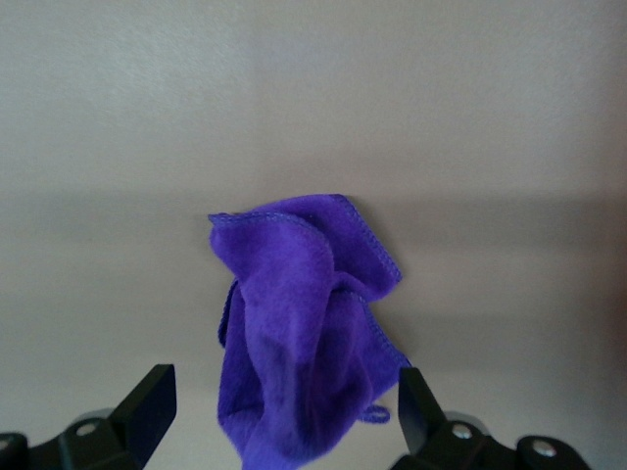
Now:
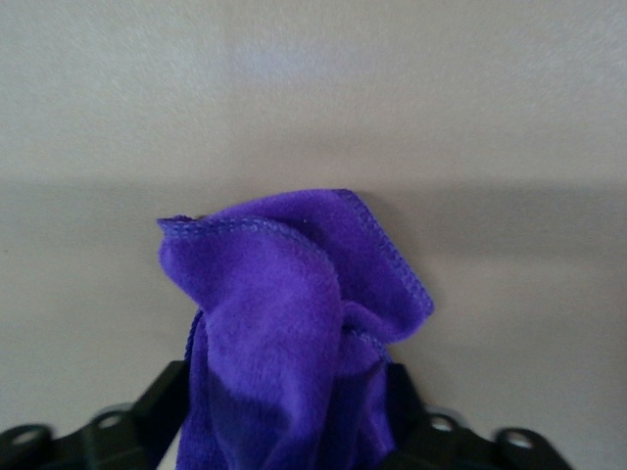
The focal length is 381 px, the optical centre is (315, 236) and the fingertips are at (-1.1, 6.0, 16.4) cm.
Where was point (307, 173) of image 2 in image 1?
[311, 183]
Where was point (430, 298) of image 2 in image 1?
[398, 269]
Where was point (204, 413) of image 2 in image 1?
[239, 352]
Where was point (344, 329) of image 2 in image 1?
[339, 289]
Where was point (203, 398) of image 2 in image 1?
[239, 341]
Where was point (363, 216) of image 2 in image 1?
[351, 212]
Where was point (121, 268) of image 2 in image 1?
[175, 252]
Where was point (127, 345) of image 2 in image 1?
[177, 308]
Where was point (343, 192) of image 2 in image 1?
[337, 196]
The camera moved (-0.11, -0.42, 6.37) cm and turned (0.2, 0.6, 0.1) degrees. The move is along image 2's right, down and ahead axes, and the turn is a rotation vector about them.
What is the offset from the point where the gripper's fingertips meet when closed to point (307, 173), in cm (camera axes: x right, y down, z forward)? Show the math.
Match in image 1: (311, 183)
Lens distortion: small
Corrected for the turn = (311, 183) rotated by (-0.2, -0.6, -0.1) degrees = (307, 184)
Disparity in y = 184 − 173 = 11 px
Pixels from centre = 184 − 236 = -52 px
Depth = (focal length × move down − pixels from centre × move ahead) / disparity = (381 × (-0.42) − (-52) × 6.37) / 11 = (-160.02 − (-331.24)) / 11 = 171.22 / 11 = 15.6 cm
Right of the camera = (x − centre x) × depth / focal length = (307 − 315) × 15.6 / 381 = -0.3 cm
Down from the camera = (y − centre y) × depth / focal length = (173 − 236) × 15.6 / 381 = -2.6 cm
From the fingertips = (right, down, depth) − fingertips = (-0.3, -2.6, 15.6) − (-1.1, 6.0, 16.4) = (0.8, -8.6, -0.8) cm
If I closed now, would that point be between the fingertips? no
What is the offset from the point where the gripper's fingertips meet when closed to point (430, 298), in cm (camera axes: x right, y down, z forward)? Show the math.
Match in image 1: (398, 269)
Lens distortion: small
Corrected for the turn = (398, 269) rotated by (-0.2, -0.6, -0.1) degrees = (394, 270)
Disparity in x = 394 − 430 = -36 px
Pixels from centre = 394 − 315 = 79 px
Depth = (focal length × move right − pixels from centre × move ahead) / disparity = (381 × (-0.11) − 79 × 6.37) / (-36) = (-41.91 − 503.23) / (-36) = -545.14 / (-36) = 15.1 cm
Right of the camera = (x − centre x) × depth / focal length = (430 − 315) × 15.1 / 381 = 4.6 cm
Down from the camera = (y − centre y) × depth / focal length = (298 − 236) × 15.1 / 381 = 2.5 cm
From the fingertips = (right, down, depth) − fingertips = (4.6, 2.5, 15.1) − (-1.1, 6.0, 16.4) = (5.7, -3.5, -1.3) cm
If I closed now, would that point be between the fingertips? no
